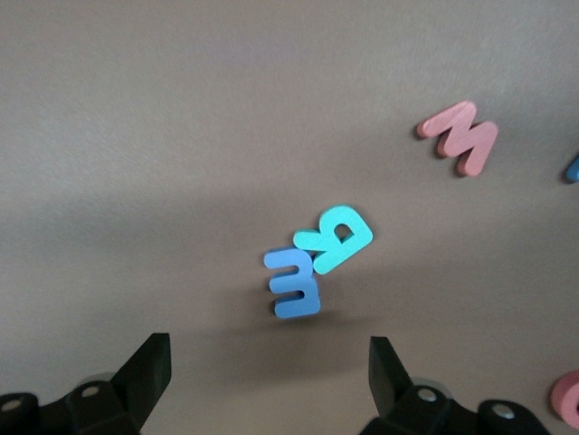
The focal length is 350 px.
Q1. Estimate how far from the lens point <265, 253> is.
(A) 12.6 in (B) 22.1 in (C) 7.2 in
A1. C

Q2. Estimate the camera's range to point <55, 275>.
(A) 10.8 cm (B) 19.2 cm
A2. B

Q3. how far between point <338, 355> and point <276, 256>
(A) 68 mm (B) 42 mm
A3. A

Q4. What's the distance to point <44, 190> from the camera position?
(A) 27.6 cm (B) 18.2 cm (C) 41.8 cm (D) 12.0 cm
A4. B

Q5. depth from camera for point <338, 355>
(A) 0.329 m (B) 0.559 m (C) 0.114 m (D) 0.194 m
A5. D

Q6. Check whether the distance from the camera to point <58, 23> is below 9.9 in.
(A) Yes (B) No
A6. A

